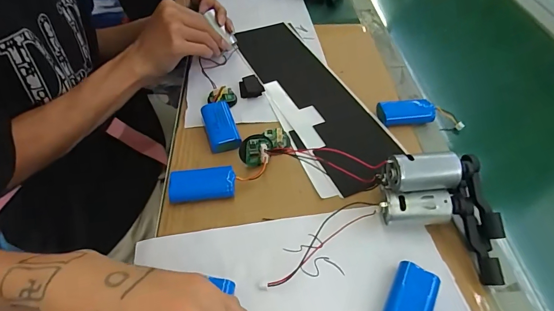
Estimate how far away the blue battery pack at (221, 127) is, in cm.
41.0
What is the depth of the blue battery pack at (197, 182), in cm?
35.5
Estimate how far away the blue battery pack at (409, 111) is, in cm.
43.4
